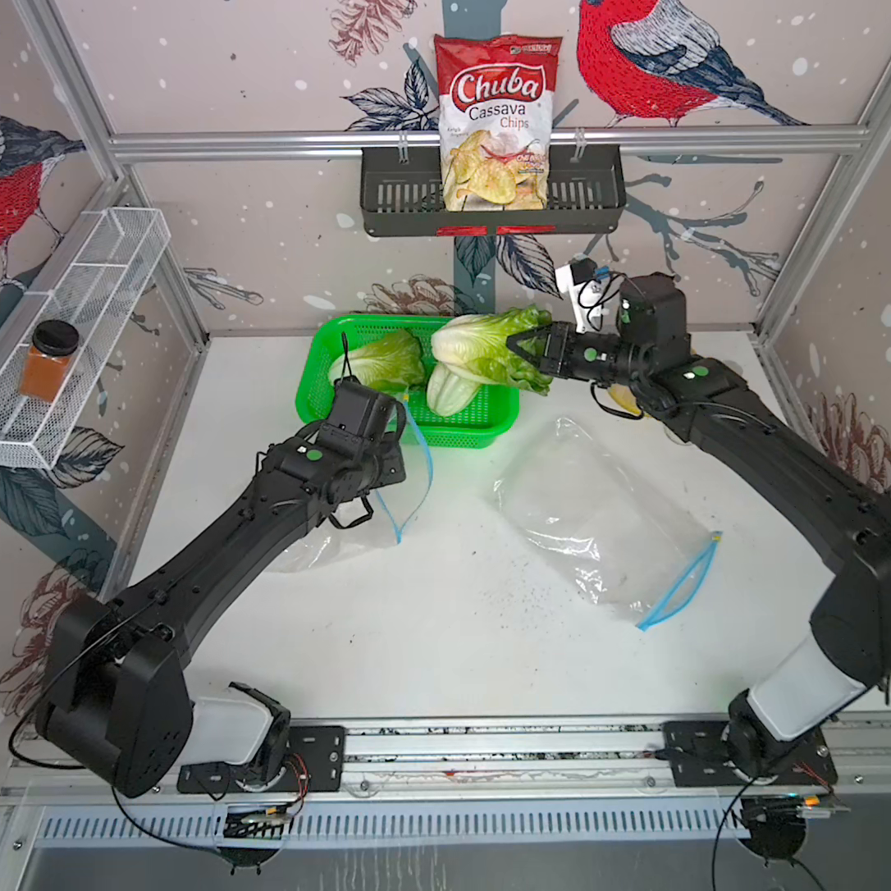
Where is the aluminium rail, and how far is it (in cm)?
(381, 759), 76.1 cm
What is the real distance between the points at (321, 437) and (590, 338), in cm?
33.0
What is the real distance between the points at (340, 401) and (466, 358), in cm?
22.5
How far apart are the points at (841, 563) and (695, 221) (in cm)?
81.6
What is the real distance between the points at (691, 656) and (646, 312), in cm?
52.8
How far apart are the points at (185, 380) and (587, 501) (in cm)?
83.7
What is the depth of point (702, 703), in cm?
79.9
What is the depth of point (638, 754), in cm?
76.2
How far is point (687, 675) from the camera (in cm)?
82.3
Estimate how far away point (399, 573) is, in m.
0.898
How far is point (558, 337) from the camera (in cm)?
69.6
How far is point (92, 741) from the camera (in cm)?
41.6
